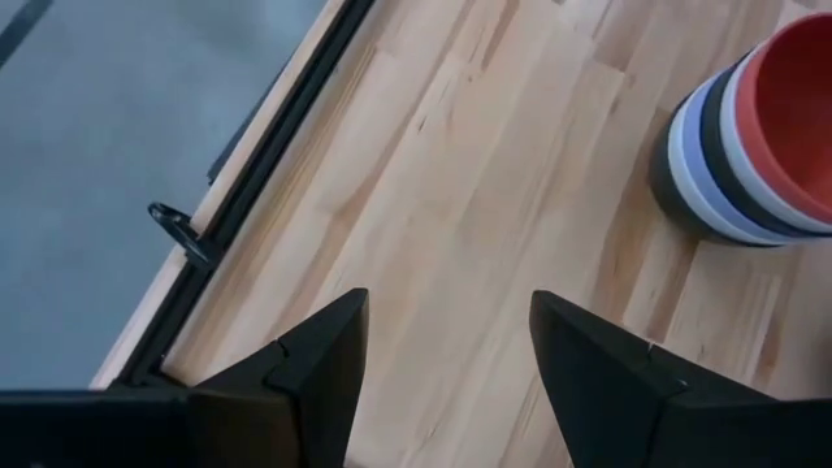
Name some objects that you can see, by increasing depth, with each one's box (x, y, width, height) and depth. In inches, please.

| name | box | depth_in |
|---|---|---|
| white bowl | [719, 46, 113, 187] | 11.2 |
| black bowl | [701, 62, 128, 177] | 11.9 |
| red bowl | [736, 14, 96, 208] | 12.8 |
| white bowl | [668, 99, 115, 147] | 13.4 |
| black metal rail | [112, 0, 262, 386] | 14.2 |
| black bowl | [649, 98, 123, 149] | 14.7 |

